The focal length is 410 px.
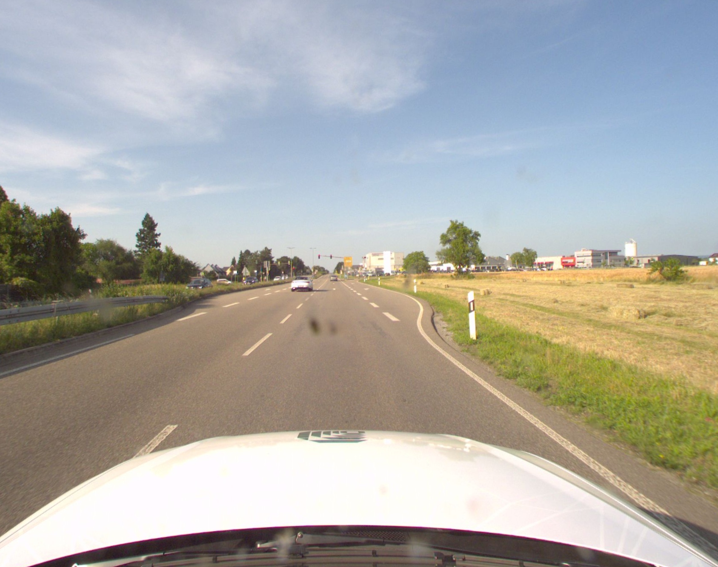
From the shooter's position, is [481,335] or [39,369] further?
[481,335]

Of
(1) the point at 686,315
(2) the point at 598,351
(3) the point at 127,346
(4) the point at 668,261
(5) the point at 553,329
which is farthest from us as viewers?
(4) the point at 668,261

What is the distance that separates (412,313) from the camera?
16.4m

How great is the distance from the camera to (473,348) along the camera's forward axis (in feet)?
28.2

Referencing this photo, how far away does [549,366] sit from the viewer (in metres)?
7.02

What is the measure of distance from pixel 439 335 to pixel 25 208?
46.1 meters

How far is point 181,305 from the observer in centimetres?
1858

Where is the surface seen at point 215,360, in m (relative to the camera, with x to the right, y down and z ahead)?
(-2.59, 1.36, 7.25)

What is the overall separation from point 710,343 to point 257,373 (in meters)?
10.2

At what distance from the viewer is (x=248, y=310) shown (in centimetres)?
1756

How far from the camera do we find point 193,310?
57.8 ft

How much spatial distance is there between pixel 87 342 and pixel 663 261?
127 ft

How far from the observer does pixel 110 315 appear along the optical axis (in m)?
12.5

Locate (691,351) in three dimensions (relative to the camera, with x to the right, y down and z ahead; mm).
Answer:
(6688, 1347, 8999)

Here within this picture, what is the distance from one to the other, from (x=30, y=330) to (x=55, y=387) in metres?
4.22

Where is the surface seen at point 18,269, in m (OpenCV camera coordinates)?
(-30.80, -1.29, 34.83)

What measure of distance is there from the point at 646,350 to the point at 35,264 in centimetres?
4571

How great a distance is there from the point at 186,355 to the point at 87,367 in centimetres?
163

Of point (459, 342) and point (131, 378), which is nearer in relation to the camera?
point (131, 378)

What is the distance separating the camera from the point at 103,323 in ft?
34.6

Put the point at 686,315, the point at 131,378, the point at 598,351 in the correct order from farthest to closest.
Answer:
the point at 686,315
the point at 598,351
the point at 131,378

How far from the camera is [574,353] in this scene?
8390 mm
